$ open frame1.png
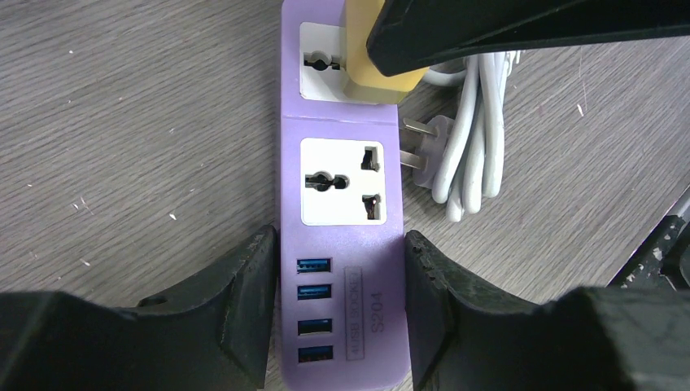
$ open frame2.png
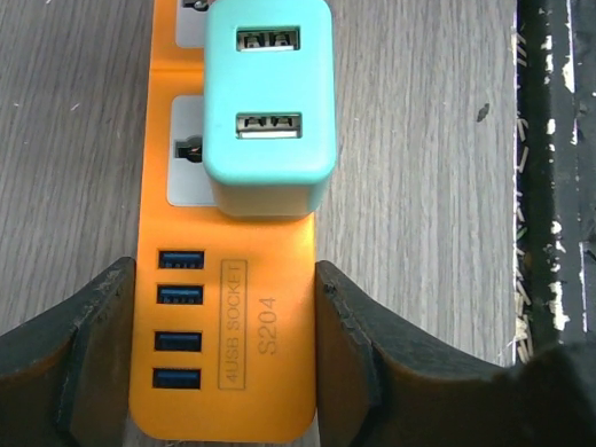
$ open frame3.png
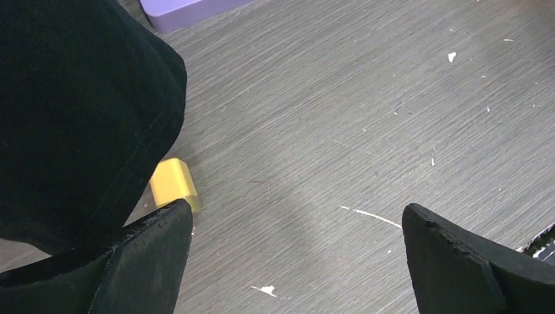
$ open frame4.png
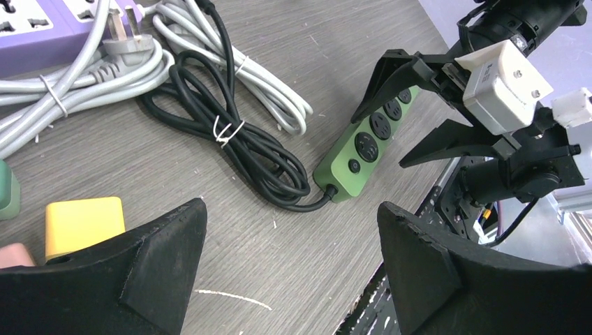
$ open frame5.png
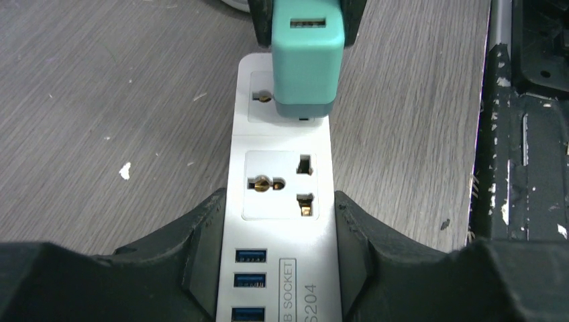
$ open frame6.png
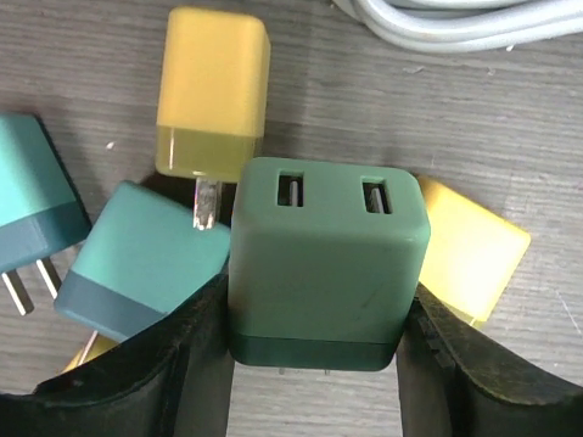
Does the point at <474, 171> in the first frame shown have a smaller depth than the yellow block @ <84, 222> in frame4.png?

yep

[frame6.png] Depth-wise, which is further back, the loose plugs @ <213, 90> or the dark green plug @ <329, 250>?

the loose plugs

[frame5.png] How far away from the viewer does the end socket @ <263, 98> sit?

about 14.9cm

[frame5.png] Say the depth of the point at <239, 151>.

about 13.7cm

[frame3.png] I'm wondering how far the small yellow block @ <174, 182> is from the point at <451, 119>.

about 25.7cm

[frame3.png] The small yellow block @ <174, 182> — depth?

about 28.1cm

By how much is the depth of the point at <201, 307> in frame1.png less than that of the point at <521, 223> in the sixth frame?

11.6cm

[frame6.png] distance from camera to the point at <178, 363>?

about 8.9cm

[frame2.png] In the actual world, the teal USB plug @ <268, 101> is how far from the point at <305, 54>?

about 1.2cm

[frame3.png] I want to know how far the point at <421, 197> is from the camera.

about 33.0cm

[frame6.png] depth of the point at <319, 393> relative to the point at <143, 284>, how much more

about 4.1cm

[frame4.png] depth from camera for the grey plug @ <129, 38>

about 22.3cm

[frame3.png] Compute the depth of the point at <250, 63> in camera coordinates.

about 33.6cm

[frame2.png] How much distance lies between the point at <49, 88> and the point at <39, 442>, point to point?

about 14.1cm

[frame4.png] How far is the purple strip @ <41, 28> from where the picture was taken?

about 20.1cm

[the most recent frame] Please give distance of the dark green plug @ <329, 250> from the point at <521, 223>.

about 11.2cm

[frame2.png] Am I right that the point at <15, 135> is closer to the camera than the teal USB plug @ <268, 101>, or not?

nope

